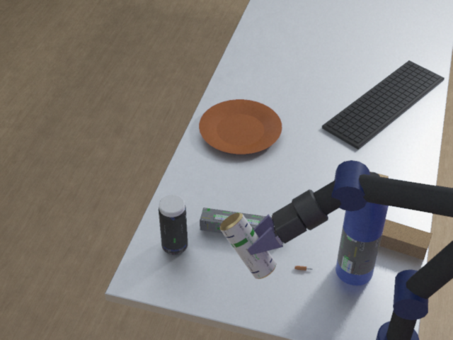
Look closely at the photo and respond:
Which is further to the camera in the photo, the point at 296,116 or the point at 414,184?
the point at 296,116

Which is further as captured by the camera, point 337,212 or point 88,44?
point 88,44

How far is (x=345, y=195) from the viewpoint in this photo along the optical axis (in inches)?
54.93

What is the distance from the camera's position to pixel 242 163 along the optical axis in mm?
1992

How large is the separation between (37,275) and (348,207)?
69.93 inches

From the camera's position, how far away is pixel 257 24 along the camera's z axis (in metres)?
2.47

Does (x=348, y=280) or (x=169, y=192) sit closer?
(x=348, y=280)

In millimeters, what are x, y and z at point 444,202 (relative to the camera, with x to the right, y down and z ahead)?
(382, 56, 1293)

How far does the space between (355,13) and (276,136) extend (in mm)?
714

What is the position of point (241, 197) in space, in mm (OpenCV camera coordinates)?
(37, 70, 1904)

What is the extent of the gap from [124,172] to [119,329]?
32.08 inches

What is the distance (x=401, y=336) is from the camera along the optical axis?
1521 mm

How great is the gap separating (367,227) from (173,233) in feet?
1.46

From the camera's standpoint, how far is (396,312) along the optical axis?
4.762ft

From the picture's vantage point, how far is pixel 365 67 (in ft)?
7.55

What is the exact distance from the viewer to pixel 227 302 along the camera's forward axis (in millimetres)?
1670

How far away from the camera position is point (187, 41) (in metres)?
4.00
